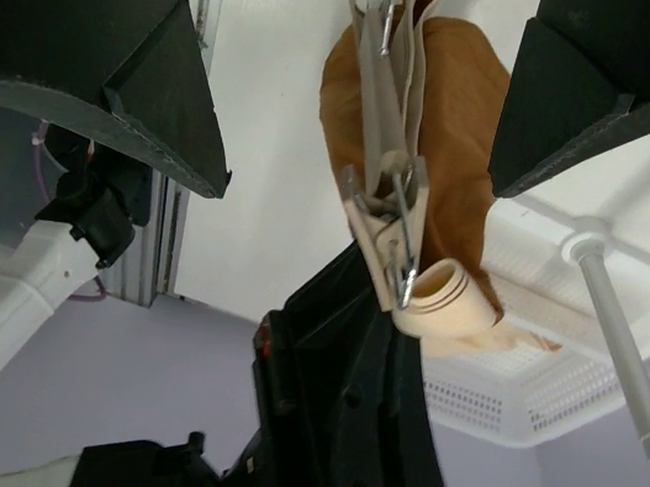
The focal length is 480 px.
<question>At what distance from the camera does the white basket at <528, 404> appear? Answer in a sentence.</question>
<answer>The white basket at <528, 404> has a depth from the camera of 75.0 cm.</answer>
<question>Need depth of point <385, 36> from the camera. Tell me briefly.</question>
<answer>The image puts point <385, 36> at a depth of 25.4 cm.</answer>
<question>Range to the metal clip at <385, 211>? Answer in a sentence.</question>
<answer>The metal clip at <385, 211> lies at roughly 16.3 cm from the camera.</answer>
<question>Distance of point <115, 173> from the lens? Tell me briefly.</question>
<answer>Looking through the camera, point <115, 173> is about 55.7 cm away.</answer>
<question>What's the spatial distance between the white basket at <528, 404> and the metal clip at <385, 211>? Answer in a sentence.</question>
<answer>The distance of the white basket at <528, 404> from the metal clip at <385, 211> is about 71.1 cm.</answer>
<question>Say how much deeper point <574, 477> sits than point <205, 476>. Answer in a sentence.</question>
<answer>The front-to-back separation from point <205, 476> back to point <574, 477> is 50.5 cm.</answer>
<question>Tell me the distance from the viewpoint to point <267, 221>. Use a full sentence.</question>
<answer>The distance from the camera to point <267, 221> comes out to 63.8 cm.</answer>
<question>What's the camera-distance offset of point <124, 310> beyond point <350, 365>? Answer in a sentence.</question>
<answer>The depth offset of point <124, 310> relative to point <350, 365> is 61.1 cm.</answer>
